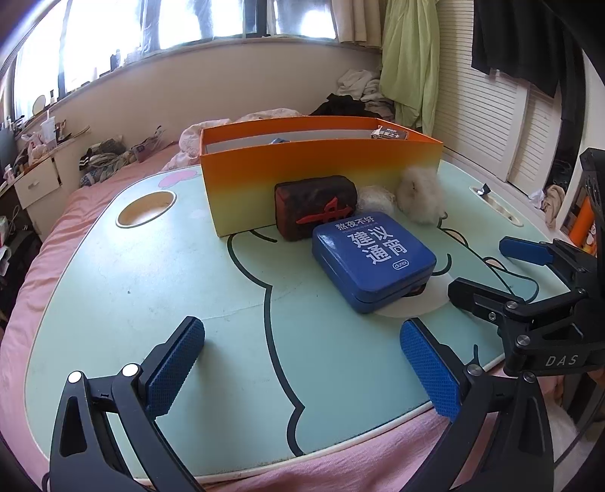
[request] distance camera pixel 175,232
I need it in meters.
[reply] 0.183
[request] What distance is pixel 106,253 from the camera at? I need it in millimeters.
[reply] 160
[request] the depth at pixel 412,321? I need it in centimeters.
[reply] 9.9
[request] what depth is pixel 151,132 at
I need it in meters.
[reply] 0.985
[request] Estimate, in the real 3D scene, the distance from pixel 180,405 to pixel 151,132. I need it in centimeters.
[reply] 142.6
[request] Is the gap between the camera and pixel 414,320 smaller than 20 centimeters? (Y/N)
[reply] Y
